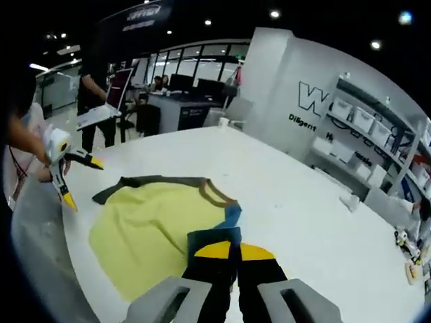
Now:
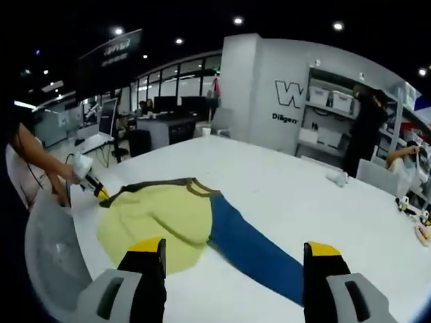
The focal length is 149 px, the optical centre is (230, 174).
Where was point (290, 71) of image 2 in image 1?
[316, 76]
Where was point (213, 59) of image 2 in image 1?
[238, 47]
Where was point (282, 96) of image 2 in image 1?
[303, 98]
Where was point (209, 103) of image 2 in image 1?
[227, 90]
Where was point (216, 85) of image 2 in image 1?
[238, 74]
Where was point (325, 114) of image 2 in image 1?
[342, 127]
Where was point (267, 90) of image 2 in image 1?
[289, 90]
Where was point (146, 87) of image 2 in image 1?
[164, 63]
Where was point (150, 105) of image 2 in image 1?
[165, 81]
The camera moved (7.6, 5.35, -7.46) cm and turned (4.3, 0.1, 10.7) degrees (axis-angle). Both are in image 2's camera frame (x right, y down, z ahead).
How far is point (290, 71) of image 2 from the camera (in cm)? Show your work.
Same point in image 1: (316, 76)
Lens distortion: too large to triangulate
Estimated depth ≈ 198.2 cm
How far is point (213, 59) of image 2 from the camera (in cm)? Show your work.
Same point in image 1: (238, 47)
Lens distortion: too large to triangulate
Estimated depth ≈ 294.5 cm
